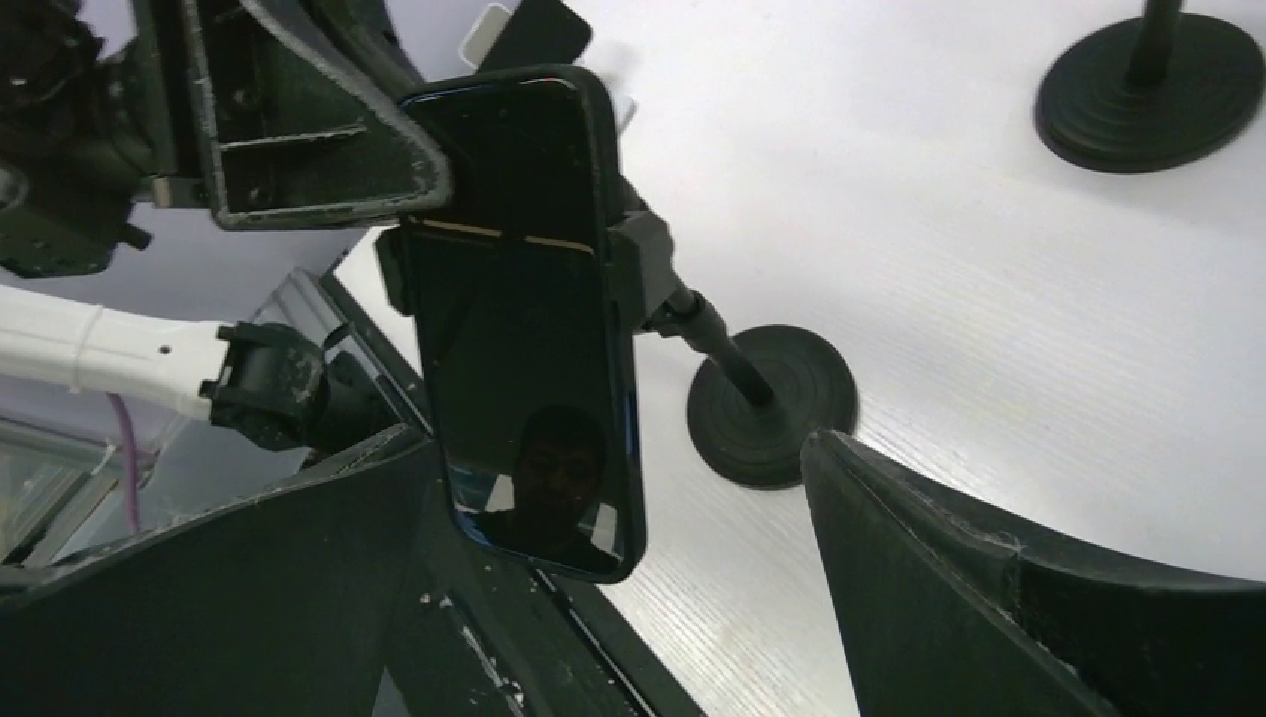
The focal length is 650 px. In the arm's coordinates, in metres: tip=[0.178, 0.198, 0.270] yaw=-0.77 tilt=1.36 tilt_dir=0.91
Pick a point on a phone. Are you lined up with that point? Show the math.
Phone: at (521, 315)
Spot straight below the gripper: (846, 575)
Error right in the picture ≈ -0.033 m
Error up in the picture ≈ 0.042 m
Picture right, in the arm's axes = (cos(yaw), sin(yaw)) = (cos(-0.77), sin(-0.77)) = (0.718, -0.696)
Picture up, in the arm's axes = (-sin(yaw), cos(yaw)) = (0.696, 0.718)
Move = error right · picture right + error up · picture up = -0.033 · (0.718, -0.696) + 0.042 · (0.696, 0.718) = (0.006, 0.053) m
Target = tip + move = (0.178, 0.198) + (0.006, 0.053) = (0.184, 0.251) m
Length of the move = √(0.006² + 0.053²) = 0.053 m
Lined up (within 0.02 m)? 0.053 ≥ 0.02, so no
